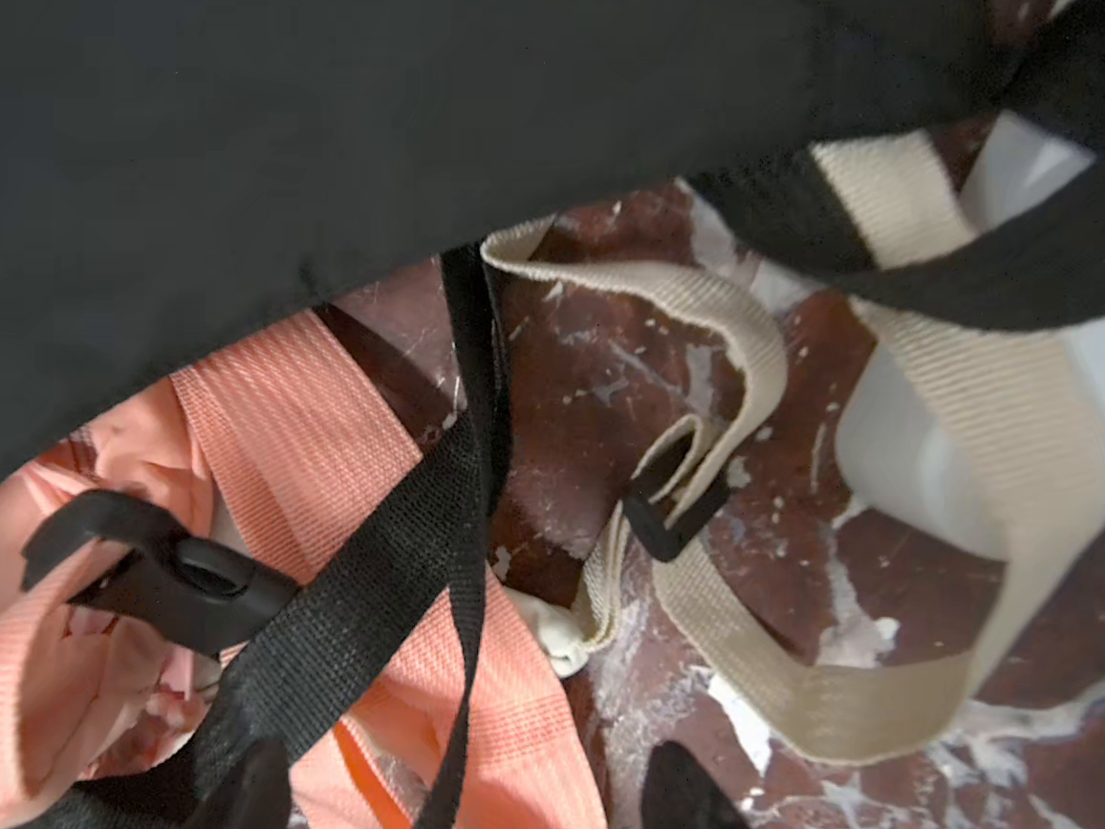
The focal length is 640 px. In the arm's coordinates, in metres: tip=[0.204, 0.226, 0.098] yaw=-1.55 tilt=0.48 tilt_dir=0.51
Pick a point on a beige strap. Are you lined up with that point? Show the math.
Beige strap: at (1001, 385)
Going straight down, the gripper lands at: (528, 604)
Offset right in the picture ~ 0.086 m
Offset up in the picture ~ 0.053 m
Picture right, in the arm's axes = (cos(yaw), sin(yaw)) = (cos(-1.55), sin(-1.55)) = (0.021, -1.000)
Picture up, in the arm's axes = (-sin(yaw), cos(yaw)) = (1.000, 0.021)
Move = offset right * picture right + offset up * picture up = 0.086 * (0.021, -1.000) + 0.053 * (1.000, 0.021) = (0.055, -0.085) m
New position = tip + move = (0.204, 0.226) + (0.055, -0.085) = (0.259, 0.141) m
Length of the move = sqrt(0.055**2 + (-0.085)**2) = 0.101 m
Lined up (within 0.02 m)? 0.101 >= 0.02, so no
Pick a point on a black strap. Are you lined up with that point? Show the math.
Black strap: at (1077, 87)
Going straight down, the gripper lands at: (528, 604)
Offset right in the picture ~ 0.100 m
Offset up in the picture ~ 0.103 m
Picture right, in the arm's axes = (cos(yaw), sin(yaw)) = (cos(-1.55), sin(-1.55)) = (0.021, -1.000)
Picture up, in the arm's axes = (-sin(yaw), cos(yaw)) = (1.000, 0.021)
Move = offset right * picture right + offset up * picture up = 0.100 * (0.021, -1.000) + 0.103 * (1.000, 0.021) = (0.105, -0.098) m
New position = tip + move = (0.204, 0.226) + (0.105, -0.098) = (0.309, 0.128) m
Length of the move = sqrt(0.105**2 + (-0.098)**2) = 0.144 m
Lined up (within 0.02 m)? 0.144 >= 0.02, so no
